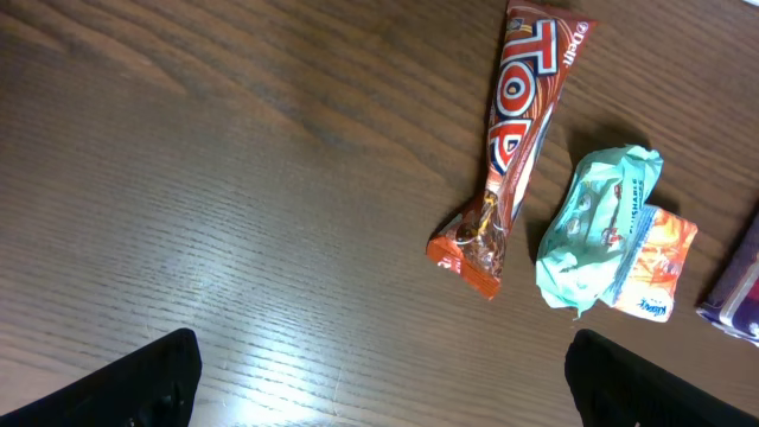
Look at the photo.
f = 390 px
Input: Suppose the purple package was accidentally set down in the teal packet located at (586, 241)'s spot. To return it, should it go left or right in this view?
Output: right
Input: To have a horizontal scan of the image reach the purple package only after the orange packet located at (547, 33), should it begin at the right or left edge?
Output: left
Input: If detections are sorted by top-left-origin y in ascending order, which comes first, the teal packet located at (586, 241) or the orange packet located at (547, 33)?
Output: the orange packet
